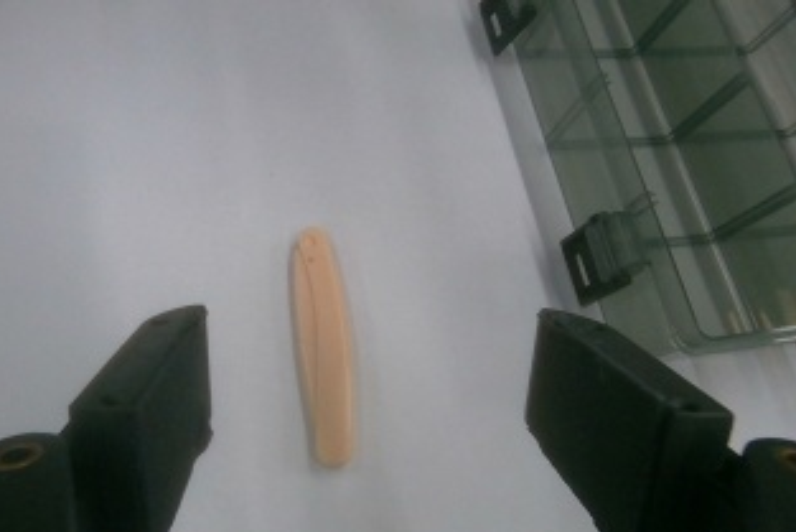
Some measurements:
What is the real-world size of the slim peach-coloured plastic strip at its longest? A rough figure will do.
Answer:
Maybe 8 cm.
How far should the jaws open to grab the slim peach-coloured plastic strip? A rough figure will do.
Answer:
Close to 2 cm.
